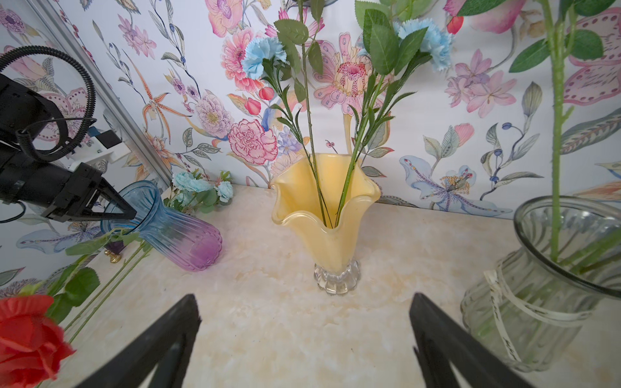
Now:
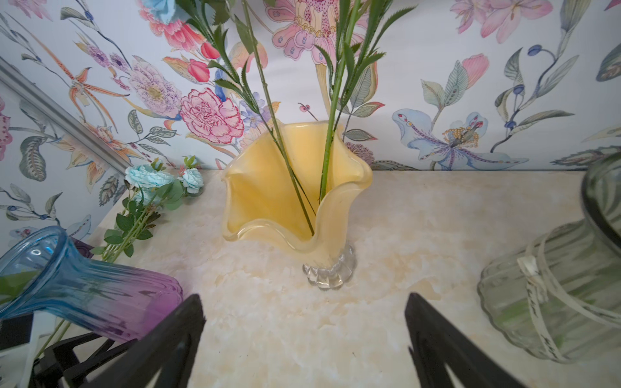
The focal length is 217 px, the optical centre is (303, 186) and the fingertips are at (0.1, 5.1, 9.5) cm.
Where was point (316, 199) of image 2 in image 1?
[335, 212]
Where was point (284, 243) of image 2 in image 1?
[316, 229]
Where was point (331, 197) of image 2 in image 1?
[351, 203]
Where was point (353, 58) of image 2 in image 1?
[374, 115]
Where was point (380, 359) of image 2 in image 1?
[374, 356]
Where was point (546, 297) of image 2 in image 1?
[501, 300]
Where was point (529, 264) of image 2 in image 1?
[491, 276]
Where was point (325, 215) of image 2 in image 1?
[346, 214]
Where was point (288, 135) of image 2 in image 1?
[321, 161]
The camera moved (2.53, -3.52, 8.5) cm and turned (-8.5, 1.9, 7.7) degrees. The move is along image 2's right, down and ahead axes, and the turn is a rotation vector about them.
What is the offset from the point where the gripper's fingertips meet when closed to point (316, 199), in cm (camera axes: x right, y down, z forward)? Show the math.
Match in image 1: (335, 212)
Lens distortion: small, but non-square pixels can throw off triangulation
Depth by eye: about 28.9 cm
Right of the camera = (x - centre x) * depth / focal length = (316 - 303) * 28.9 / 217 = 1.7 cm
Down from the camera = (y - centre y) * depth / focal length = (199 - 186) * 28.9 / 217 = 1.7 cm
Offset = (right, down, depth) - fingertips = (1.7, 1.7, 28.9) - (0.1, 5.1, 9.5) = (1.6, -3.4, 19.4) cm
Is that point where the fingertips would close? no
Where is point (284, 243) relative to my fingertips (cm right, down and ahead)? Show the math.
Match in image 1: (316, 229)
Lens distortion: small
Corrected for the turn = (316, 229) rotated by (8.5, -1.9, -7.7) degrees = (312, 195)
Disparity in y = 195 - 243 = -48 px
Pixels from centre = 195 - 186 = 9 px
Depth = (focal length * move down - pixels from centre * move ahead) / disparity = (217 * (-3.52) - 9 * 8.5) / (-48) = (-763.84 - 76.5) / (-48) = -840.34 / (-48) = 17.5 cm
Right of the camera: about -1.5 cm
Down from the camera: about 4.3 cm
Offset = (right, down, depth) - fingertips = (-1.5, 4.3, 17.5) - (0.1, 5.1, 9.5) = (-1.6, -0.8, 8.0) cm
Is that point where the fingertips would close? no
